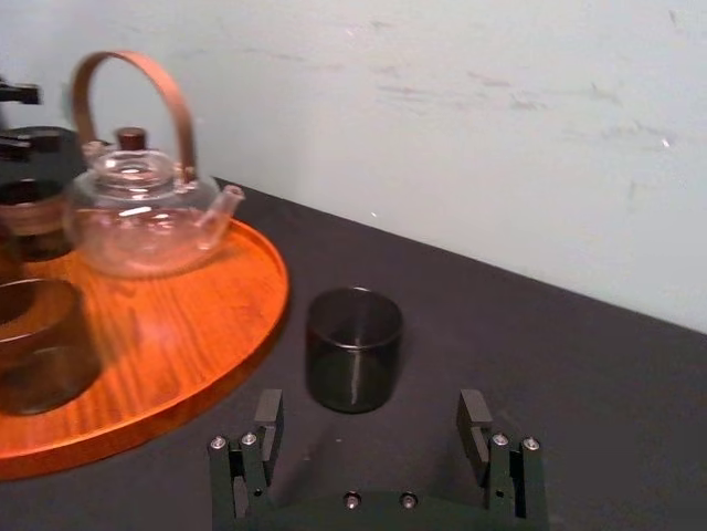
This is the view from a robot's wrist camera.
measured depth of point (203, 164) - 0.664 m
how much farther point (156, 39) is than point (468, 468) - 0.353 m
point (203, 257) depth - 0.417 m
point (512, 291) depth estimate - 0.430 m
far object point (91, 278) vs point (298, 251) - Point (298, 251)
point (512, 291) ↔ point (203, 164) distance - 0.489 m
